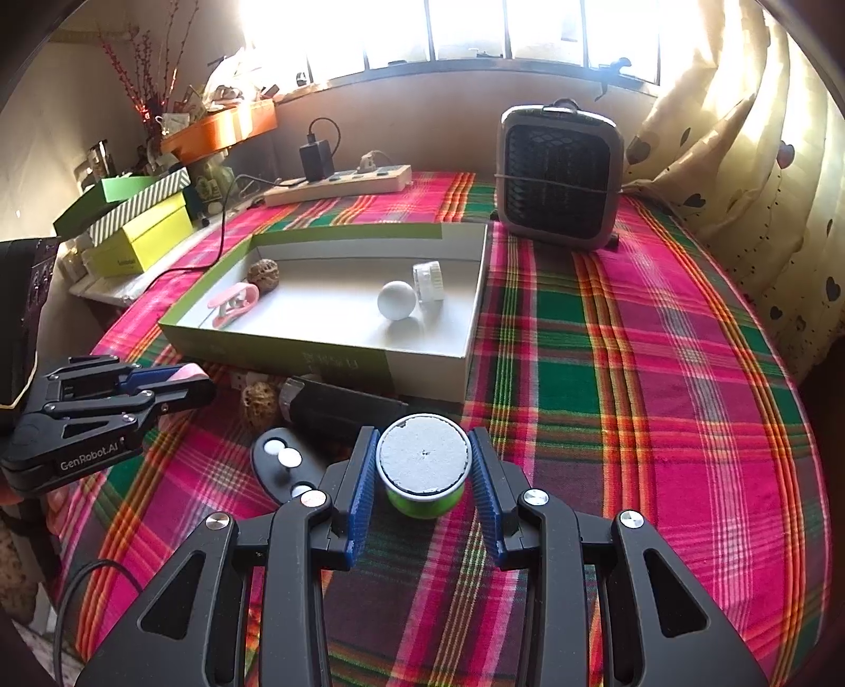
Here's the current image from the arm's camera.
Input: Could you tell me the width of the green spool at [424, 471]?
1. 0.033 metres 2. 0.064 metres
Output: 1.
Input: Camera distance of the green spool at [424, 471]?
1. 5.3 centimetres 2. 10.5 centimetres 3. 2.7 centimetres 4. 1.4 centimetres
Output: 2.
